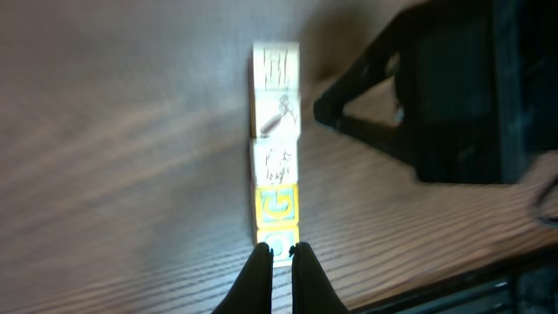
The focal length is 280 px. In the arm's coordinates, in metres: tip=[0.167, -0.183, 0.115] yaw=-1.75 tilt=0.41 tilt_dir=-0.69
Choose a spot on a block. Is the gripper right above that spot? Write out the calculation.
Block: pixel (275, 196)
Spot straight below the gripper: (244, 185)
Error right in the image ≈ 0.018 m
Error up in the image ≈ -0.002 m
Image right, in the arm's axes = (cos(yaw), sin(yaw)) = (cos(-1.75), sin(-1.75)) = (-0.178, -0.984)
Image up, in the arm's axes = (-sin(yaw), cos(yaw)) = (0.984, -0.178)
Move = error right * image right + error up * image up = 0.018 * (-0.178, -0.984) + (-0.002) * (0.984, -0.178) = (-0.005, -0.017) m
Target = tip + move = (0.167, -0.183) + (-0.005, -0.017) = (0.162, -0.200) m
Length of the move = sqrt((-0.005)^2 + (-0.017)^2) = 0.018 m
Lined up (within 0.02 m)? 0.018 < 0.02, so yes
